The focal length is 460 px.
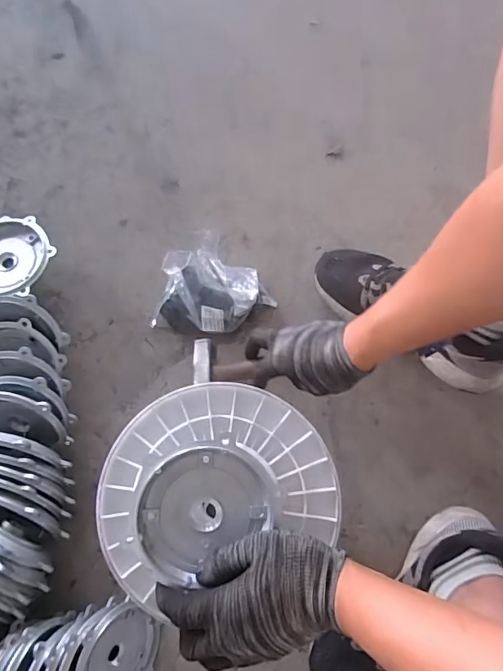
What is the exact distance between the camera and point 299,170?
75.5cm

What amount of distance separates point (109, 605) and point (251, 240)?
54.3 cm

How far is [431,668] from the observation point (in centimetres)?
26.1

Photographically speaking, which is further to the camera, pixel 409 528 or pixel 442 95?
pixel 442 95

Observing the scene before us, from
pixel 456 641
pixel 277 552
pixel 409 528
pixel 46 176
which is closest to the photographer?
pixel 456 641

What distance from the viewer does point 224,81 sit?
805 millimetres

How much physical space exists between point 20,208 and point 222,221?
1.057ft

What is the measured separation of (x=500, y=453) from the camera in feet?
2.13

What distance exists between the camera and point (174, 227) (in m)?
0.72

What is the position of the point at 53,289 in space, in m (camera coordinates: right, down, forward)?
(-0.302, -0.065, 0.701)

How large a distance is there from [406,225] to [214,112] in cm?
36.2

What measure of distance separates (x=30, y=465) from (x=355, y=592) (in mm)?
392

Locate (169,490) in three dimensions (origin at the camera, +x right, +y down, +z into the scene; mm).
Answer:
(-72, 138, 391)

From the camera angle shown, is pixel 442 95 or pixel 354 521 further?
pixel 442 95

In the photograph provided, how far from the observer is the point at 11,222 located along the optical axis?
2.172ft

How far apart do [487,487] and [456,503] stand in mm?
52

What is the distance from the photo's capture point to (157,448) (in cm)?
41.7

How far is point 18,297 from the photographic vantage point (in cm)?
60.5

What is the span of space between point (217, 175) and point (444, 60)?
1.419ft

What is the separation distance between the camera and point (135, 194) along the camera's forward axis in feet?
2.44

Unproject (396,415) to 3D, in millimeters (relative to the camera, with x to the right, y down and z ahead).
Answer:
(207, 119, 650)

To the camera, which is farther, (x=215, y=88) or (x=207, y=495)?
(x=215, y=88)

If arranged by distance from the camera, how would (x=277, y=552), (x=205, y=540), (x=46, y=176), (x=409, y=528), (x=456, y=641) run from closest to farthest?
1. (x=456, y=641)
2. (x=277, y=552)
3. (x=205, y=540)
4. (x=409, y=528)
5. (x=46, y=176)
